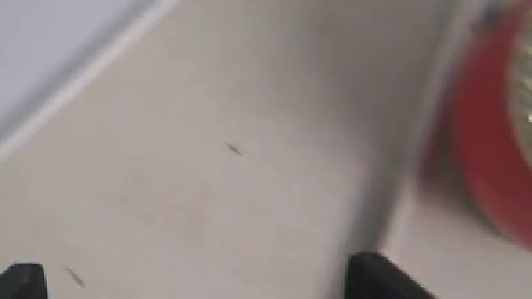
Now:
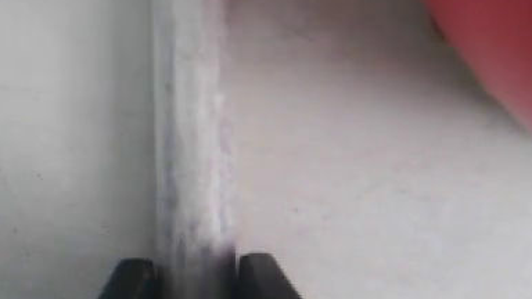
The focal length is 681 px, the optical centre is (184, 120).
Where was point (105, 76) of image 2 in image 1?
[348, 179]
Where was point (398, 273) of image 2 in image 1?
[446, 279]
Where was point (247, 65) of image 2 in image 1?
[402, 187]
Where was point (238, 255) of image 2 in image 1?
[384, 256]
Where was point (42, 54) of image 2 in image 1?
[326, 165]
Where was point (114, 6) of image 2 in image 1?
[357, 155]
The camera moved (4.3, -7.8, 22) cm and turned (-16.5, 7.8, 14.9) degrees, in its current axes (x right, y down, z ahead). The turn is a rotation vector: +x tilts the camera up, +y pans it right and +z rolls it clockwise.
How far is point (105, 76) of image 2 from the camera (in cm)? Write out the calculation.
Same point in image 1: (348, 179)
Lens distortion: small
With the camera's turn undone = (348, 179) rotated by (16.5, -7.8, -14.9) degrees = (240, -49)
Parallax in x = 240 - 105 = 135 px
Pixels from centre = 240 - 184 = 56 px
Depth = (focal length * move right - pixels from centre * move ahead) / parallax = (681 * 4.3 - 56 * 22) / 135 = (2928.3 - 1232) / 135 = 1696.3 / 135 = 12.6 cm
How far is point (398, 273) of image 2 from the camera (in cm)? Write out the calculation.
Same point in image 1: (446, 279)
Lens distortion: small
With the camera's turn undone = (446, 279) rotated by (16.5, -7.8, -14.9) degrees = (348, 23)
Parallax in y = 23 - 273 = -250 px
Pixels from centre = 23 - 120 = -97 px
Depth = (focal length * move down - pixels from centre * move ahead) / parallax = (681 * (-7.8) - (-97) * 22) / (-250) = (-5311.8 - (-2134)) / (-250) = -3177.8 / (-250) = 12.7 cm
